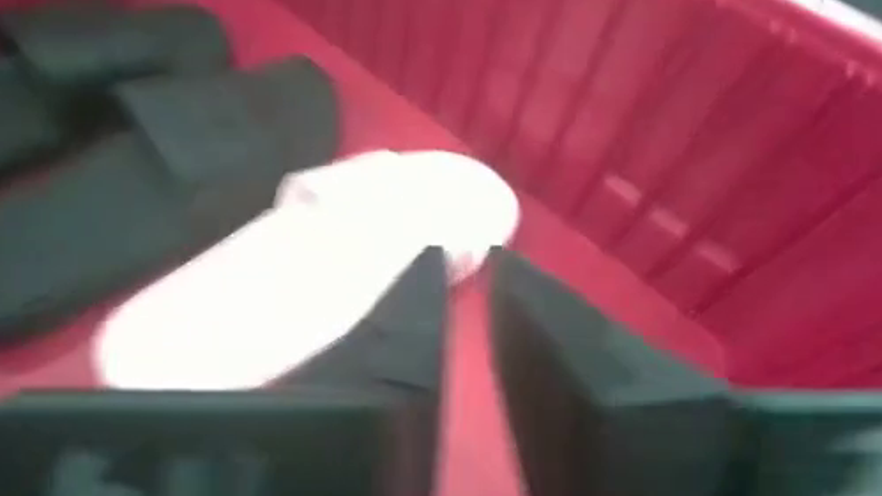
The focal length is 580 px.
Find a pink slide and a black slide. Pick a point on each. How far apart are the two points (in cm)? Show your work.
Pink slide: at (269, 295), depth: about 33.1 cm
Black slide: at (159, 189), depth: about 35.6 cm
Difference across the image: about 9.7 cm
Depth difference = 35.6 - 33.1 = 2.5 cm
Straight-line distance = sqrt(difference across the image^2 + depth difference^2) = sqrt(9.7^2 + 2.5^2) = 10.0 cm
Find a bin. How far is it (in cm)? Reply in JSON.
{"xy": [729, 135], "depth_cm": 30.1}
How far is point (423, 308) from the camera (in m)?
0.079
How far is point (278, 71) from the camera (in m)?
0.410
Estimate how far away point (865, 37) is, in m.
0.238
